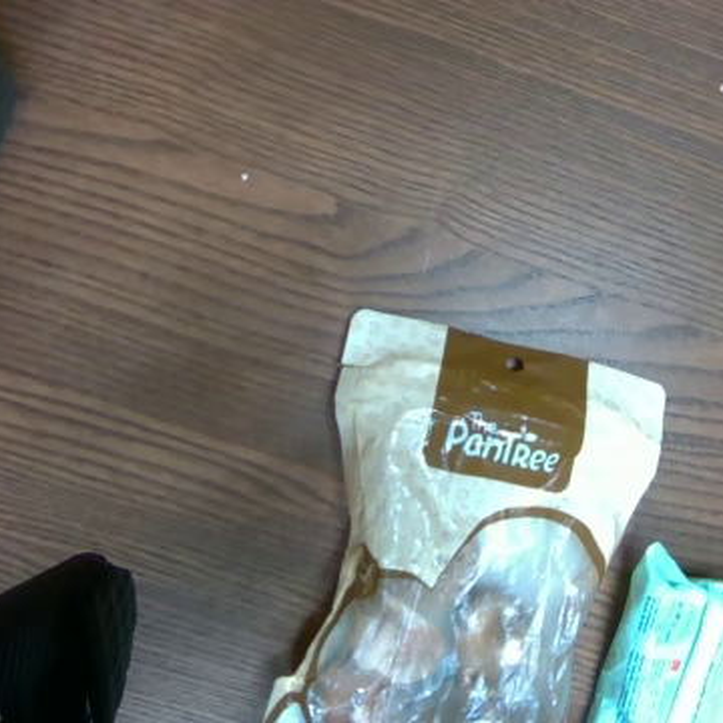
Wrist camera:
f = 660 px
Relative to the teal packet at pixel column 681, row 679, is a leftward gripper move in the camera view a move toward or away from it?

Away from.

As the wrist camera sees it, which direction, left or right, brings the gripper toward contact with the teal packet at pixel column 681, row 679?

Right.

